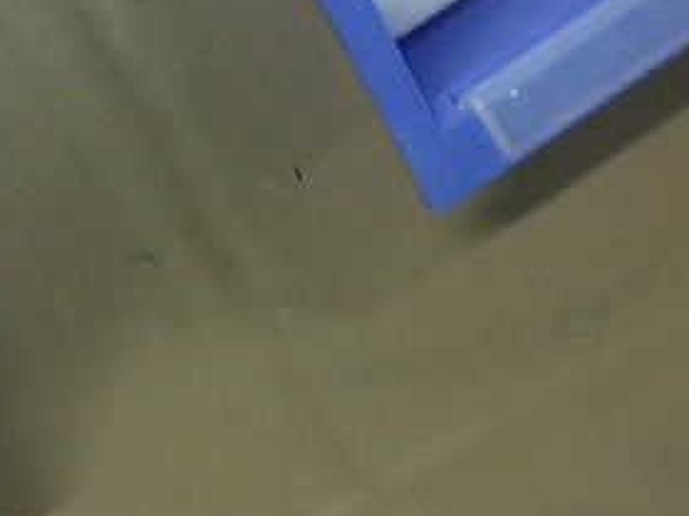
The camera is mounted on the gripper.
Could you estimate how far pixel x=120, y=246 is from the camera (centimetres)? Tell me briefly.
Estimated at 38 centimetres.
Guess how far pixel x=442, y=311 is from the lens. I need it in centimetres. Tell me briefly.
It's about 38 centimetres away.
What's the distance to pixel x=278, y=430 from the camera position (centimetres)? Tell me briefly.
Pixel x=278, y=430 sits about 38 centimetres away.
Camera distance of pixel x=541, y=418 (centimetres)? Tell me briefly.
38 centimetres.
